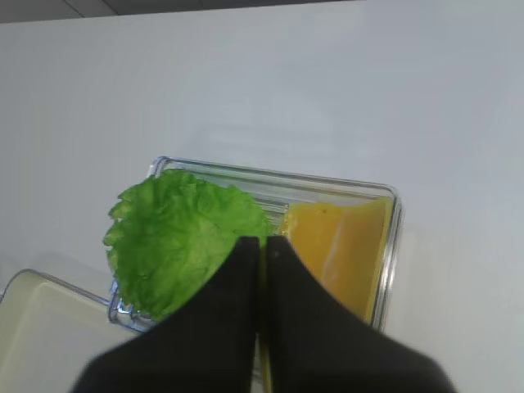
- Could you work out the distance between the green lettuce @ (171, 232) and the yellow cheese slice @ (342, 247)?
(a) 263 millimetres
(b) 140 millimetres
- b
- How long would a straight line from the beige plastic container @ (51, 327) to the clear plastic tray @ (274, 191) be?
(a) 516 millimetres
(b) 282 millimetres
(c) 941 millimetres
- b
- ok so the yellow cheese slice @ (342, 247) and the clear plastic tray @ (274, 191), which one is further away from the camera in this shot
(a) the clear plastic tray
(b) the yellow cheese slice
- a
